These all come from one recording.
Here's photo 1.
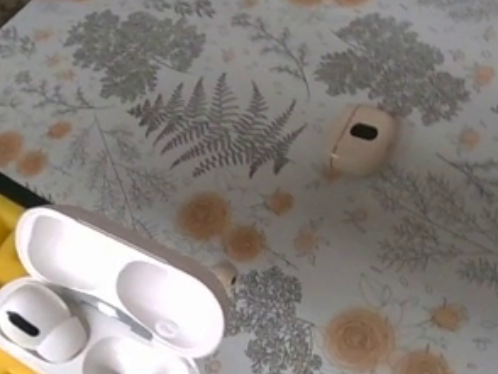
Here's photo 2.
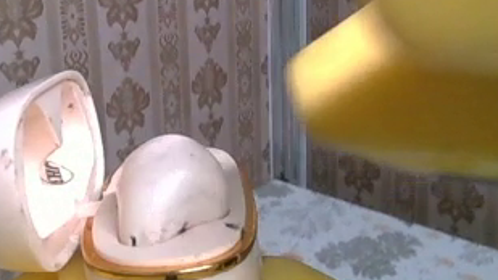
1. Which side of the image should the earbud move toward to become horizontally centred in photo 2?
Right
